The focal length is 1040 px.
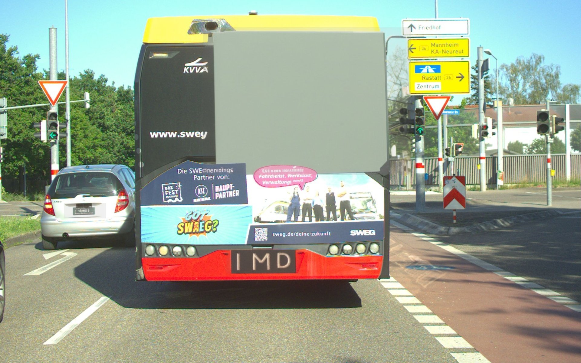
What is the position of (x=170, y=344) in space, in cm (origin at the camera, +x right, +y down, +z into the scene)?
(-102, 142, 891)

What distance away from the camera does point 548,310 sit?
36.3 ft

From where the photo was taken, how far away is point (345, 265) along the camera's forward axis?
33.2 feet

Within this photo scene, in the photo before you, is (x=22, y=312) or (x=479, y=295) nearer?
(x=22, y=312)

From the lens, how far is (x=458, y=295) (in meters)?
12.3

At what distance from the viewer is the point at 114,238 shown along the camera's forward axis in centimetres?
1930

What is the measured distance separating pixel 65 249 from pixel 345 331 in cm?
1088

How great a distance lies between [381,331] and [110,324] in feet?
8.57

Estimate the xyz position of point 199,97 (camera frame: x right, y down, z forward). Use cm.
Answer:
(-86, -77, 1008)

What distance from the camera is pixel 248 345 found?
894 cm

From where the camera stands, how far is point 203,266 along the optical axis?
10103 mm

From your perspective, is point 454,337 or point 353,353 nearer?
point 353,353

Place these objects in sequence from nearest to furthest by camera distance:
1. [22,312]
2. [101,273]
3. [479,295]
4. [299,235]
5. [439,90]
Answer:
[299,235] < [22,312] < [479,295] < [101,273] < [439,90]

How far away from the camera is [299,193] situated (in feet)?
33.0

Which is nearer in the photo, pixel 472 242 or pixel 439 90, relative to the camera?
pixel 472 242

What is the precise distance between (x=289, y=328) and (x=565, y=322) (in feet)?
9.14

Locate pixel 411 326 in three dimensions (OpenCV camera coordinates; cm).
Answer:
(118, 142, 996)

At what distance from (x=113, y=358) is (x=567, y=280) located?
7.77 meters

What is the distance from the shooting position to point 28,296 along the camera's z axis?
1257 centimetres

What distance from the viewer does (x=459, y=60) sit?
100 feet

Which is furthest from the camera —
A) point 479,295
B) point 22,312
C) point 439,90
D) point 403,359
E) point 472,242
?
point 439,90

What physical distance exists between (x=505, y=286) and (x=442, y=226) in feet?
34.0

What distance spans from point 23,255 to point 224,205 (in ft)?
31.4
